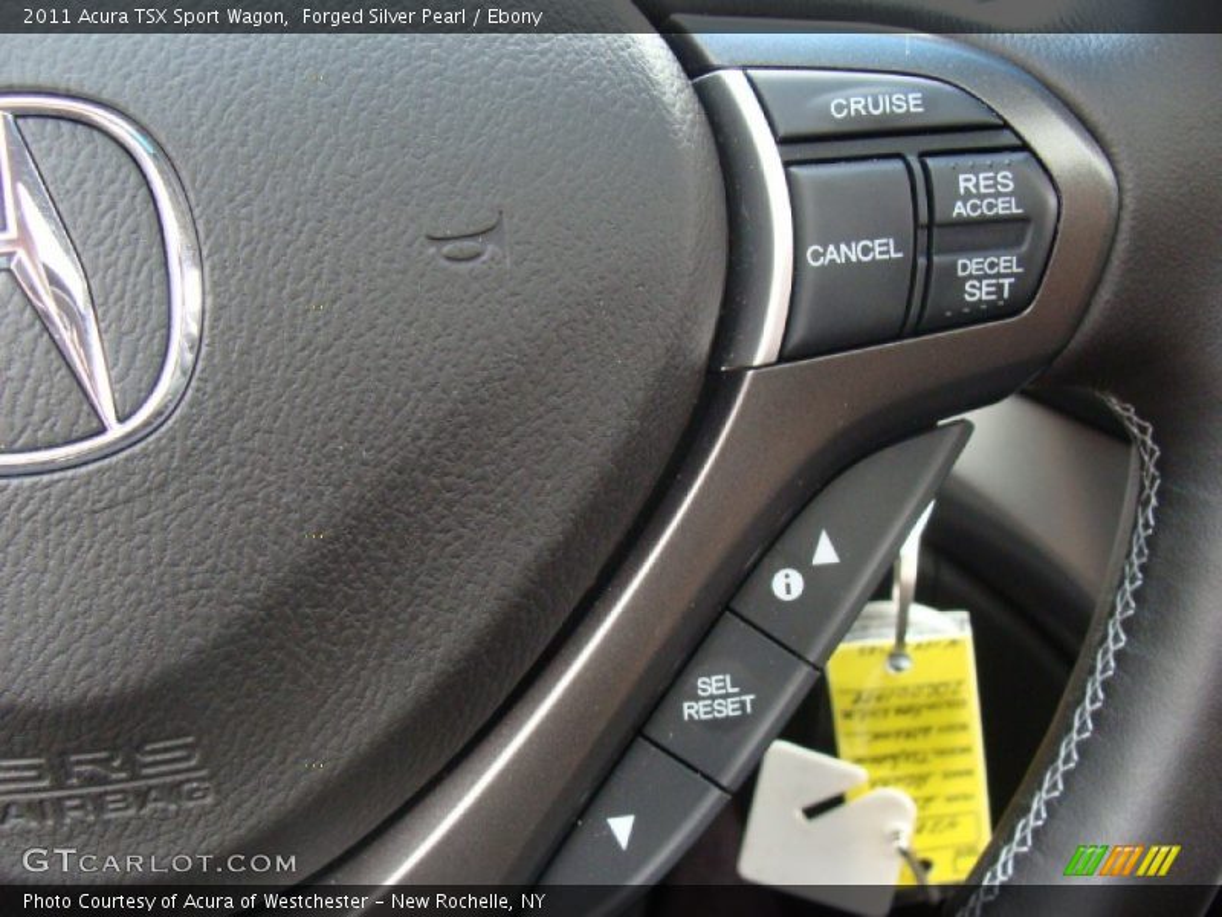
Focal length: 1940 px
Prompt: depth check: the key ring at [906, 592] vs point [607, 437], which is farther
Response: key ring at [906, 592]

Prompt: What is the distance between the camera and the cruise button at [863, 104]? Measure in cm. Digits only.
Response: 30.8

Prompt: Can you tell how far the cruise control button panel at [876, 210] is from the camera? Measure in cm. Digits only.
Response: 30.4

